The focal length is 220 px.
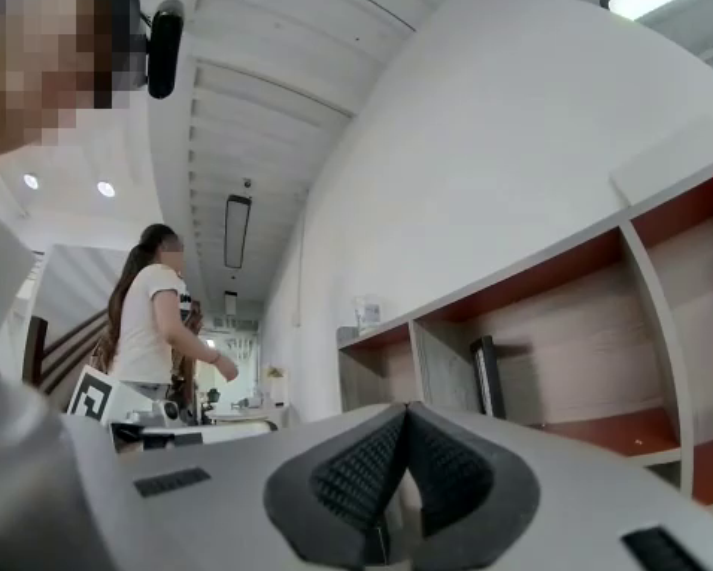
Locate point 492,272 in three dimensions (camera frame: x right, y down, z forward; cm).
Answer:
(24.6, -2.7, 35.9)

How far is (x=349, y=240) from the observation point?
3.267 ft

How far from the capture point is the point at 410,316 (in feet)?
1.184

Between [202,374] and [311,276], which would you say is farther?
[202,374]

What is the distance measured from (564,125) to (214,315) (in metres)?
5.999

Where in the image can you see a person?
(160, 319)

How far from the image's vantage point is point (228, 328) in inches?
200.02

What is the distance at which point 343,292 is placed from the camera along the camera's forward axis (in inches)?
37.61

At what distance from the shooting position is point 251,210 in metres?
2.371

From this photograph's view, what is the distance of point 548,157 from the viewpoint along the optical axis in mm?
275

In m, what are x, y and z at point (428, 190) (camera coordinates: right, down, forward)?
(0.188, -0.262, 0.563)

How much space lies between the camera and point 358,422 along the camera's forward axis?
0.288 ft

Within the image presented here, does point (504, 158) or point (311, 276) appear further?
point (311, 276)

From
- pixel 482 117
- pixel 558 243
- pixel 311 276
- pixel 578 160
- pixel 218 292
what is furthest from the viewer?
pixel 218 292

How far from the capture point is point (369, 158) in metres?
0.976

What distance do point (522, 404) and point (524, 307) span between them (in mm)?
162

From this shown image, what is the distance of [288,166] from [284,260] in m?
1.200

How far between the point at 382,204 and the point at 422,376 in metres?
0.632
